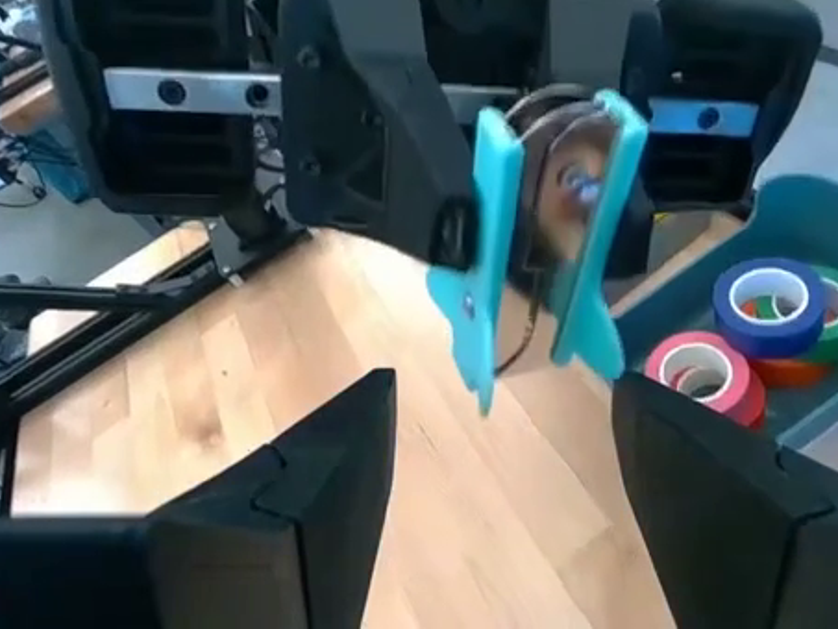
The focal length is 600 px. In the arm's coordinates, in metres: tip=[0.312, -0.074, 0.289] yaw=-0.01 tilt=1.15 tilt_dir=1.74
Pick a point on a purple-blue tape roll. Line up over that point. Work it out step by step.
Purple-blue tape roll: at (779, 278)
Spot straight below the gripper: (511, 396)
Gap right in the image ≈ 0.112 m
Gap up in the image ≈ 0.199 m
Image right, in the arm's axes = (cos(yaw), sin(yaw)) = (cos(-0.01), sin(-0.01)) = (1.000, -0.010)
Image up, in the arm's axes = (-sin(yaw), cos(yaw)) = (0.010, 1.000)
Move = gap right × image right + gap up × image up = 0.112 × (1.000, -0.010) + 0.199 × (0.010, 1.000) = (0.114, 0.198) m
New position = tip + move = (0.312, -0.074) + (0.114, 0.198) = (0.426, 0.124) m
Length of the move = √(0.114² + 0.198²) = 0.228 m
Lined up before the move (within 0.02 m)? 0.228 ≥ 0.02, so no
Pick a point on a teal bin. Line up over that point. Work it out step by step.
Teal bin: at (816, 224)
Spot straight below the gripper: (511, 396)
Gap right in the image ≈ 0.157 m
Gap up in the image ≈ 0.263 m
Image right, in the arm's axes = (cos(yaw), sin(yaw)) = (cos(-0.01), sin(-0.01)) = (1.000, -0.010)
Image up, in the arm's axes = (-sin(yaw), cos(yaw)) = (0.010, 1.000)
Move = gap right × image right + gap up × image up = 0.157 × (1.000, -0.010) + 0.263 × (0.010, 1.000) = (0.160, 0.261) m
New position = tip + move = (0.312, -0.074) + (0.160, 0.261) = (0.472, 0.187) m
Length of the move = √(0.160² + 0.261²) = 0.306 m
Lined up before the move (within 0.02 m)? 0.306 ≥ 0.02, so no
